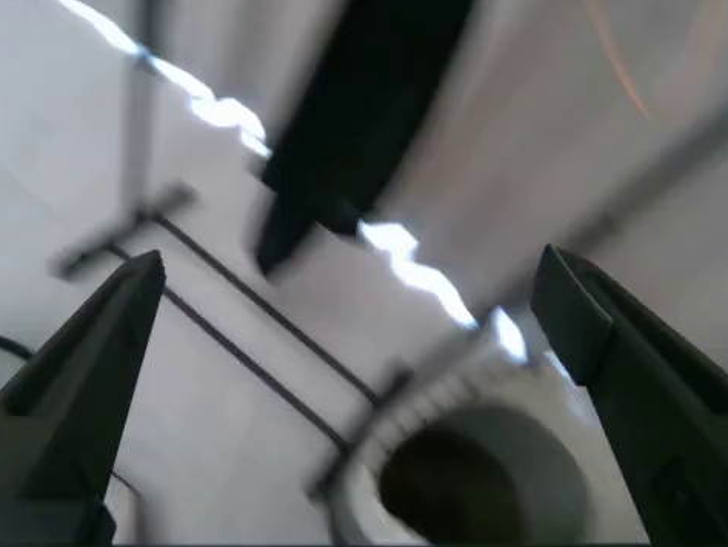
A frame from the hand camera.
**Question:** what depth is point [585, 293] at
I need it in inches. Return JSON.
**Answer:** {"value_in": 7}

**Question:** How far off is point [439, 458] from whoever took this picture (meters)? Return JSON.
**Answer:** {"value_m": 1.07}

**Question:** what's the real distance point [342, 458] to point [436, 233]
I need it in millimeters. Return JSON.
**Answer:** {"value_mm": 612}

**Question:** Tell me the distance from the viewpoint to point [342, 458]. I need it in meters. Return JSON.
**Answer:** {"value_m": 1.07}

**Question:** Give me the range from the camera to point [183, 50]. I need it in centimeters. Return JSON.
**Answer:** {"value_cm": 139}

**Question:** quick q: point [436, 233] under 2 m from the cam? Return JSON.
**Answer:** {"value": true}

